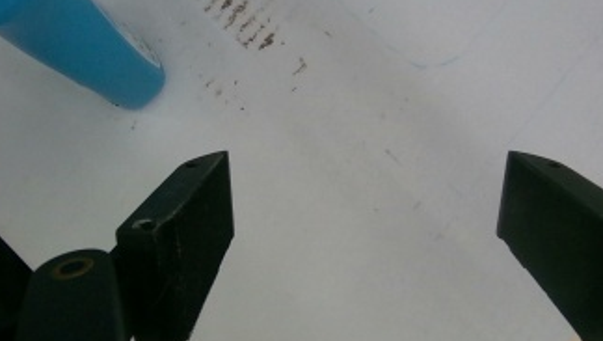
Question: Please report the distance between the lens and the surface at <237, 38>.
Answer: About 31 cm

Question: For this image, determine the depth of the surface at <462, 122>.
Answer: About 29 cm

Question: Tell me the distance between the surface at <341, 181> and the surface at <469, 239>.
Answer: About 10 cm

